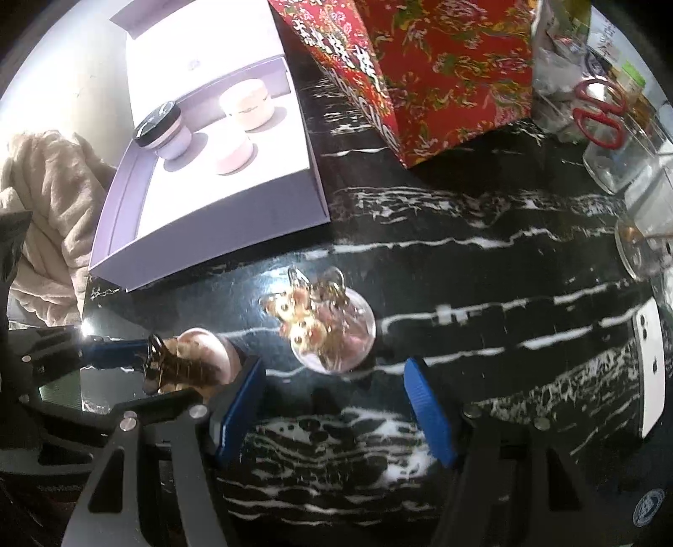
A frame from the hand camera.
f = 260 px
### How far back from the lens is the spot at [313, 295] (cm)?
Approximately 12.8 cm.

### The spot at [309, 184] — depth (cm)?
Approximately 14.9 cm.

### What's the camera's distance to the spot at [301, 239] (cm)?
Approximately 19.1 cm.

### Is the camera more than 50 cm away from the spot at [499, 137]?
No.

